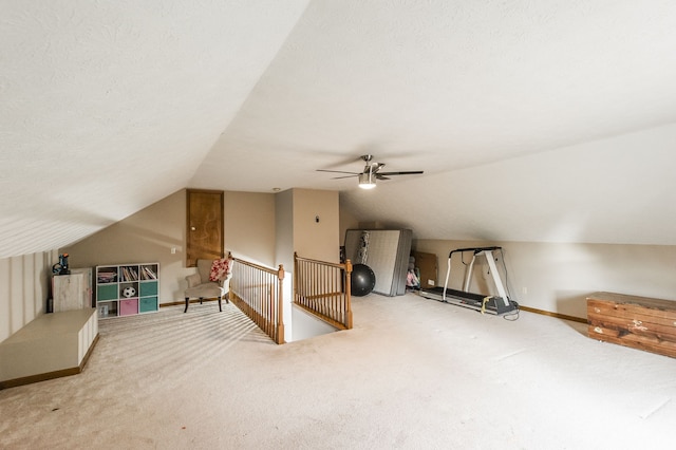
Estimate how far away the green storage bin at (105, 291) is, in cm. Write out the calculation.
Edges: (96, 292), (117, 292)
Physical size ~ 34.5 cm
Size in the image = 117 - 96 = 21 px
Focal length ~ 300 px
Distance from the camera = focal length * physical size / size in the image = 300 * 34.5 / 21 = 492.9 cm
